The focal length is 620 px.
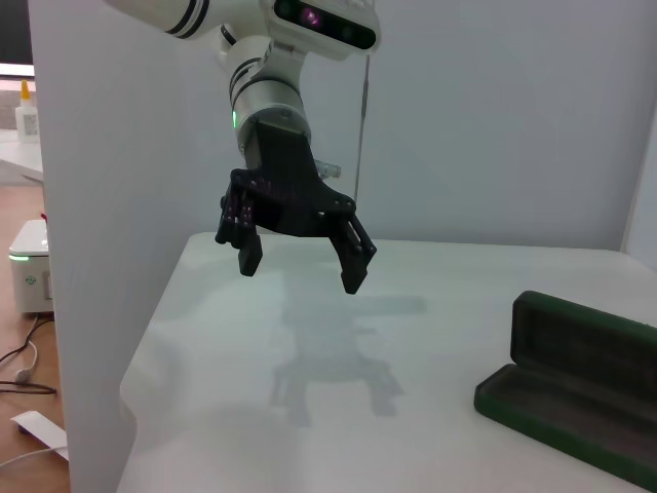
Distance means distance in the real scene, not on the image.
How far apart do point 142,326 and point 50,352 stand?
3.926ft

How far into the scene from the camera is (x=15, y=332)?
1986 mm

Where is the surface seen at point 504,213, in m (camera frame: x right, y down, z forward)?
(0.242, -0.050, 0.893)

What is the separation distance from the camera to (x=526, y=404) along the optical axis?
470 millimetres

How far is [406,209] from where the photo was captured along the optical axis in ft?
2.847

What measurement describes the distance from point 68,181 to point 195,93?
0.197 m

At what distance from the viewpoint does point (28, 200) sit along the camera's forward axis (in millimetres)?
3139

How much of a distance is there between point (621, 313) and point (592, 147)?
0.280 m

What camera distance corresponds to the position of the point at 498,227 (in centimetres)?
90.1

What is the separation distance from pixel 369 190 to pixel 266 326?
0.329 metres

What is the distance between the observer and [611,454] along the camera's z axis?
420 mm

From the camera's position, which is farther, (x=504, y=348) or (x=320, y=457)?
(x=504, y=348)

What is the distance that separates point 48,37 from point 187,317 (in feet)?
1.301

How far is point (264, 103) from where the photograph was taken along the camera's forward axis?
1.581 ft

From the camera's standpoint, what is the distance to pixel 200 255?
736mm

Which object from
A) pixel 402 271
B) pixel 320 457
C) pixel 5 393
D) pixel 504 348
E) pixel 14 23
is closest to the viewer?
pixel 320 457

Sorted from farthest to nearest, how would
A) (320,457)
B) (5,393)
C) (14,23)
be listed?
(14,23) → (5,393) → (320,457)

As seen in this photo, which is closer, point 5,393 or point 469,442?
point 469,442

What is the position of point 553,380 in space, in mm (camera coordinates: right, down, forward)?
(176, 107, 506)

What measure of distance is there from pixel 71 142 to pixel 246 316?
0.361 meters

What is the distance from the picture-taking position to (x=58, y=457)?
4.754ft

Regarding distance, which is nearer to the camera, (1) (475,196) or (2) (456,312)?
(2) (456,312)

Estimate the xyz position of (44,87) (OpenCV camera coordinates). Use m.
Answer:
(-0.346, -0.191, 0.749)
